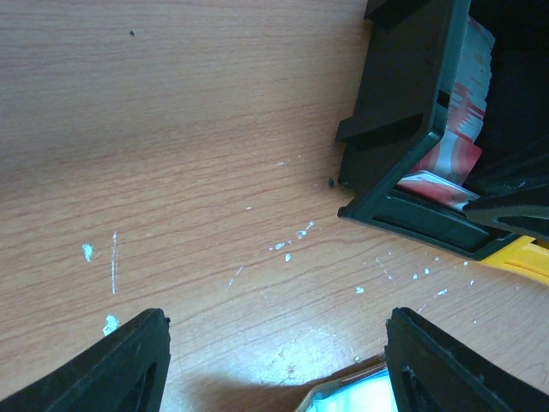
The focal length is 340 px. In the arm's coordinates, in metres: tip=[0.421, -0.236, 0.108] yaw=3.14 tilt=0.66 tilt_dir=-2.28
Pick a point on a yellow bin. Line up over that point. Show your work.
Yellow bin: pixel (525, 257)
Spot straight below the gripper: (197, 281)
Offset right in the picture ≈ 0.209 m
Offset up in the picture ≈ 0.006 m
Picture right, in the arm's axes = (cos(yaw), sin(yaw)) = (cos(3.14), sin(3.14)) = (-1.000, 0.002)
Picture up, in the arm's axes = (-sin(yaw), cos(yaw)) = (-0.002, -1.000)
Move = offset right * picture right + offset up * picture up = 0.209 * (-1.000, 0.002) + 0.006 * (-0.002, -1.000) = (-0.209, -0.006) m
Goal = tip + move = (0.421, -0.236) + (-0.209, -0.006) = (0.212, -0.242) m
Length of the move = sqrt((-0.209)^2 + (-0.006)^2) = 0.209 m
Already lined up (within 0.02 m)? 0.209 >= 0.02, so no
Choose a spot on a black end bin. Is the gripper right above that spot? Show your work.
Black end bin: pixel (397, 124)
Spot straight below the gripper: (197, 281)
Offset right in the picture ≈ 0.086 m
Offset up in the picture ≈ 0.079 m
Picture right, in the arm's axes = (cos(yaw), sin(yaw)) = (cos(3.14), sin(3.14)) = (-1.000, 0.002)
Picture up, in the arm's axes = (-sin(yaw), cos(yaw)) = (-0.002, -1.000)
Move = offset right * picture right + offset up * picture up = 0.086 * (-1.000, 0.002) + 0.079 * (-0.002, -1.000) = (-0.086, -0.079) m
Goal = tip + move = (0.421, -0.236) + (-0.086, -0.079) = (0.335, -0.315) m
Length of the move = sqrt((-0.086)^2 + (-0.079)^2) = 0.117 m
Lined up (within 0.02 m)? 0.117 >= 0.02, so no
